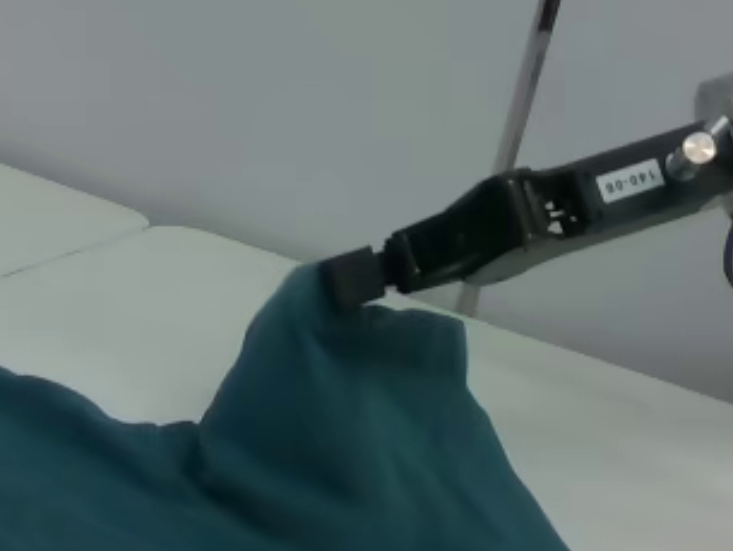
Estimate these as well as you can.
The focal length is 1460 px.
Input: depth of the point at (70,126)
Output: 34.4 inches
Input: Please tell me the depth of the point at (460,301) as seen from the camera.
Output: 32.2 inches
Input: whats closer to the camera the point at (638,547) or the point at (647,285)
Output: the point at (638,547)
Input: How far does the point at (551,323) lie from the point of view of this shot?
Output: 31.8 inches
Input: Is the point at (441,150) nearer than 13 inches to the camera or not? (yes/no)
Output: no
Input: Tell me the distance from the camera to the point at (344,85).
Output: 32.0 inches
